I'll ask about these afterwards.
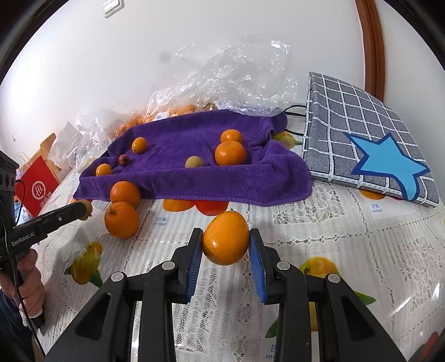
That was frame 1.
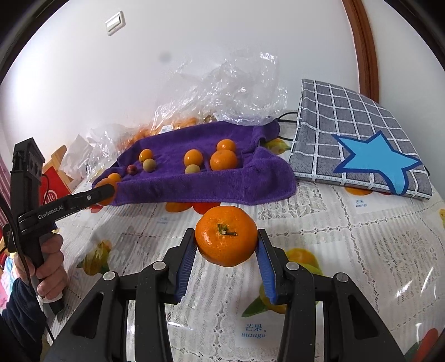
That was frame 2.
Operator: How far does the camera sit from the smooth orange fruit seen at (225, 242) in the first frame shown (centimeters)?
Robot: ~10.4 cm
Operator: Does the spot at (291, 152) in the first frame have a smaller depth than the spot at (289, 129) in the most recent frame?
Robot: yes
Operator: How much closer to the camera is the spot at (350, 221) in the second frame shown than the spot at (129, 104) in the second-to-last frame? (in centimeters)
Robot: 35.9 cm
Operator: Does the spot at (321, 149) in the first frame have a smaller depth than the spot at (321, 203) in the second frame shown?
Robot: no
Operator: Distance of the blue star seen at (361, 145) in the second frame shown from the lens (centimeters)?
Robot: ~20.3 cm
